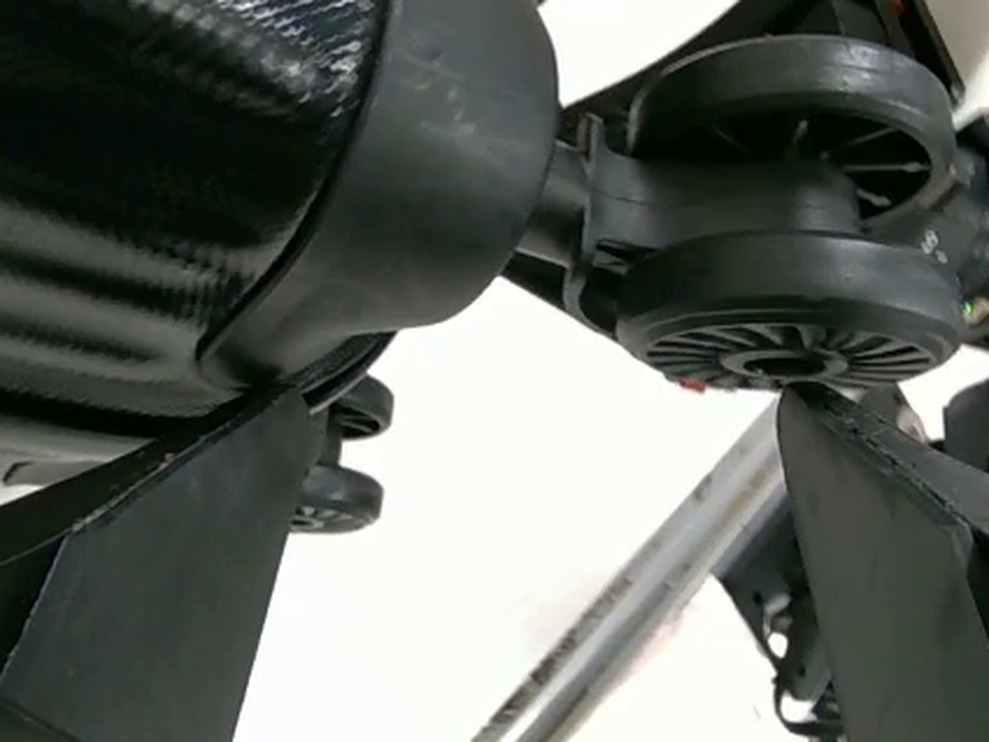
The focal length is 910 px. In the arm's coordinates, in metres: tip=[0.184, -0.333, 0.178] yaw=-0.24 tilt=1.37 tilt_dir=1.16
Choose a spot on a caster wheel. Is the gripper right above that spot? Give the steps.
Caster wheel: at (785, 310)
Going straight down, the gripper lands at: (190, 544)
Offset right in the image ≈ 0.009 m
Offset up in the image ≈ 0.003 m
Image right, in the arm's axes = (cos(yaw), sin(yaw)) = (cos(-0.24), sin(-0.24)) = (0.971, -0.238)
Image up, in the arm's axes = (-sin(yaw), cos(yaw)) = (0.238, 0.971)
Move = offset right · image right + offset up · image up = 0.009 · (0.971, -0.238) + 0.003 · (0.238, 0.971) = (0.009, 0.001) m
Goal = tip + move = (0.184, -0.333) + (0.009, 0.001) = (0.193, -0.332) m
Length of the move = √(0.009² + 0.001²) = 0.009 m
Lined up (within 0.02 m)? 0.009 < 0.02, so yes
